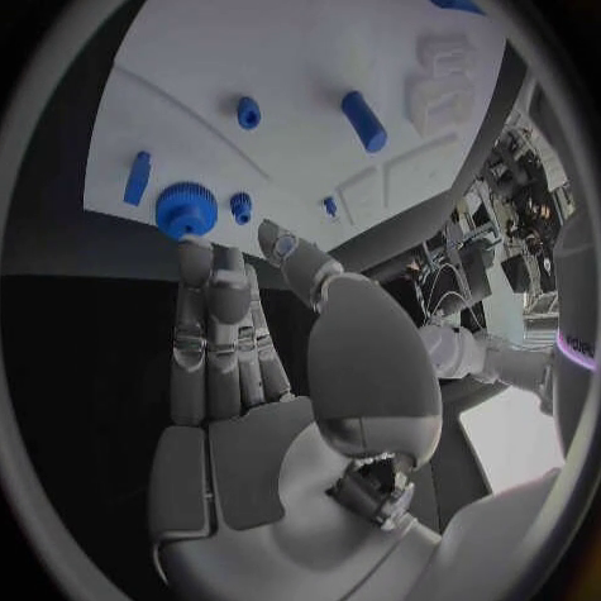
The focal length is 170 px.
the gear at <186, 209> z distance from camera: 11.7 centimeters
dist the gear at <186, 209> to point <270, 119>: 9.0 centimeters
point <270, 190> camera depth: 16.1 centimeters
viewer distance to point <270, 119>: 8.7 centimeters
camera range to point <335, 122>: 10.2 centimeters
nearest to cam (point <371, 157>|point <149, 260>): point <371, 157>
